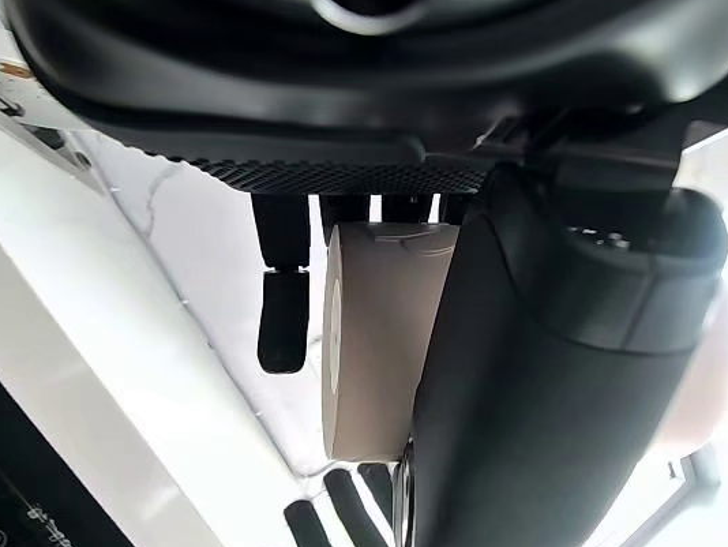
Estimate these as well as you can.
front-most of point (300, 315), point (644, 414): point (644, 414)
point (484, 457) depth: 7.3 cm
farther-by point (296, 288) vs point (132, 139): 8.6 cm
distance from point (575, 544) to point (484, 457): 2.5 cm
point (456, 498) depth (from camera): 7.9 cm
point (575, 544) z distance from camera: 7.5 cm
distance between point (456, 498) and point (644, 414): 3.8 cm
